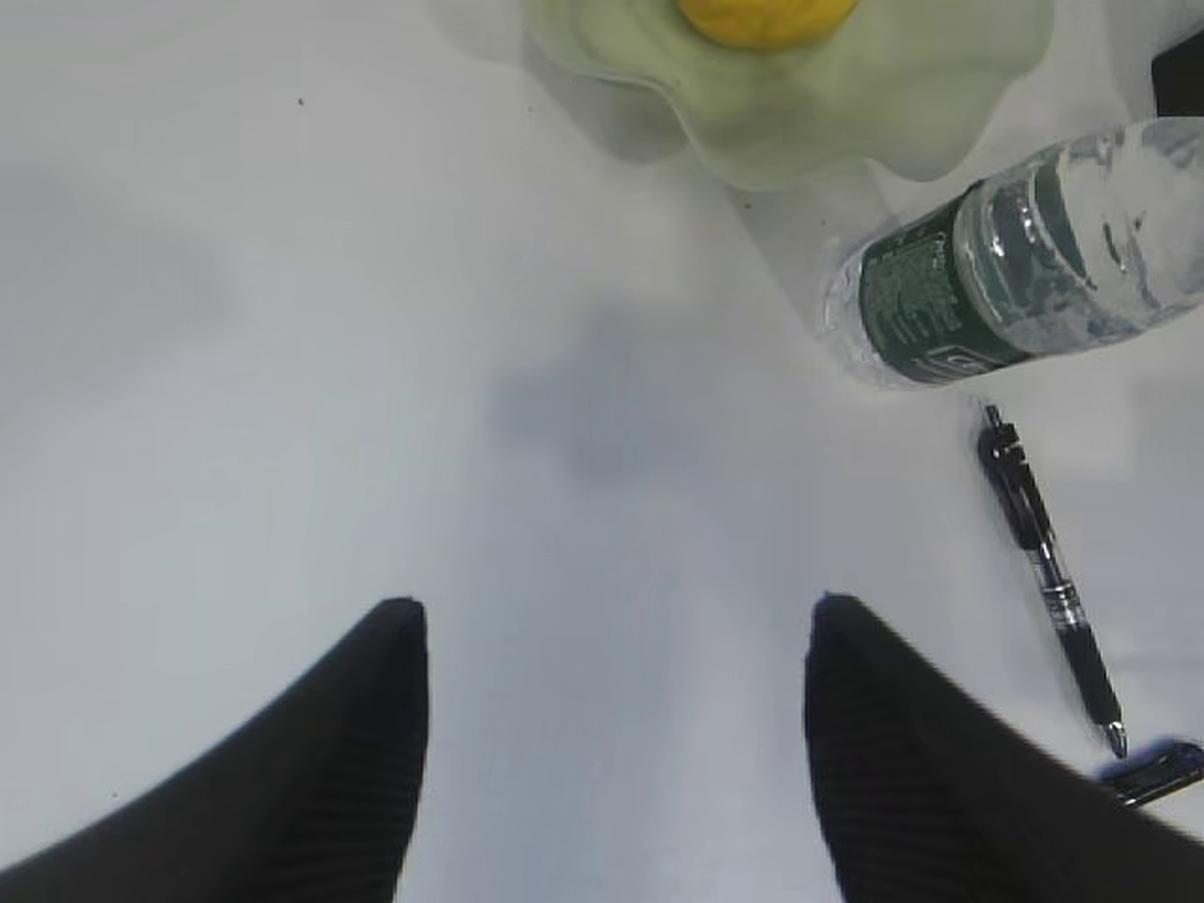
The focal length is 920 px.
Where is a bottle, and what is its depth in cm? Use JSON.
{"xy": [1073, 253], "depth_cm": 25.2}
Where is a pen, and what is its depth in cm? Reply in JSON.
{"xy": [1001, 452], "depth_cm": 36.5}
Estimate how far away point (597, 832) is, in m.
0.30
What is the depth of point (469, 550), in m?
0.30
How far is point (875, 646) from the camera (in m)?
0.10
